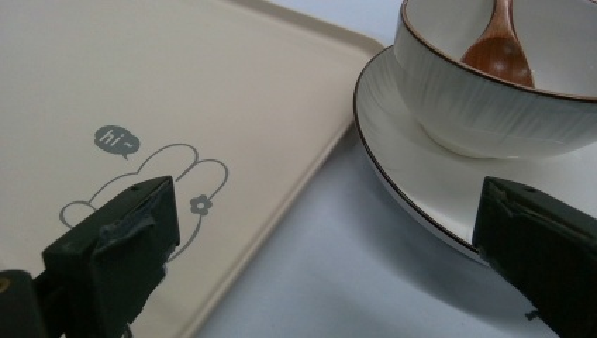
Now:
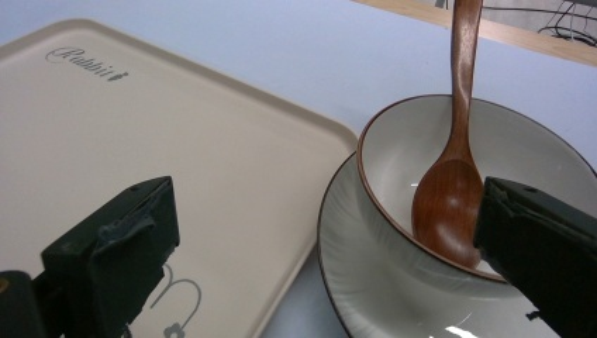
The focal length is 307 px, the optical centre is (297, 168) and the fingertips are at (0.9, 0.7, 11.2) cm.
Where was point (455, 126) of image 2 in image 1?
[498, 3]
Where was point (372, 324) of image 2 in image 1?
[415, 198]
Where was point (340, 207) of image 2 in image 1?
[372, 98]
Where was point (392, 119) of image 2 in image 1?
out of view
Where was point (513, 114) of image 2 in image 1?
out of view
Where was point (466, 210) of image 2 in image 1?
[511, 74]
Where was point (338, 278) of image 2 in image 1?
[379, 156]
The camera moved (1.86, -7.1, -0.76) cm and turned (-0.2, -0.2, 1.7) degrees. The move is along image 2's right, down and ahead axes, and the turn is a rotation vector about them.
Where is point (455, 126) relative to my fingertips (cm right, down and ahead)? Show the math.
Match in image 1: (498, 3)
Lens distortion: small
Without the rotation = (498, 3) rotated by (0.2, 0.2, -1.7) degrees = (495, -5)
Parallax in y = -5 - 126 = -131 px
Pixels from centre = -5 - 168 = -173 px
Depth = (focal length * move down - pixels from centre * move ahead) / parallax = (307 * (-7.1) - (-173) * (-0.76)) / (-131) = (-2179.7 - 131.48) / (-131) = -2311.18 / (-131) = 17.6 cm
Right of the camera = (x - centre x) * depth / focal length = (455 - 297) * 17.6 / 307 = 9.1 cm
Down from the camera = (y - centre y) * depth / focal length = (126 - 168) * 17.6 / 307 = -2.4 cm
Offset = (right, down, depth) - fingertips = (9.1, -2.4, 17.6) - (0.9, 0.7, 11.2) = (8.2, -3.1, 6.4) cm
Between the fingers? no
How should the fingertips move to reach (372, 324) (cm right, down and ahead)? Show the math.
Match in image 1: (415, 198)
Lens distortion: small
Without the rotation = (415, 198) rotated by (0.2, 0.2, -1.7) degrees = (417, 193)
Parallax in y = 193 - 324 = -131 px
Pixels from centre = 193 - 168 = 25 px
Depth = (focal length * move down - pixels from centre * move ahead) / parallax = (307 * (-7.1) - 25 * (-0.76)) / (-131) = (-2179.7 - (-19)) / (-131) = -2160.7 / (-131) = 16.5 cm
Right of the camera = (x - centre x) * depth / focal length = (372 - 297) * 16.5 / 307 = 4.0 cm
Down from the camera = (y - centre y) * depth / focal length = (324 - 168) * 16.5 / 307 = 8.4 cm
Offset = (right, down, depth) - fingertips = (4.0, 8.4, 16.5) - (0.9, 0.7, 11.2) = (3.1, 7.7, 5.3) cm
Between the fingers? no
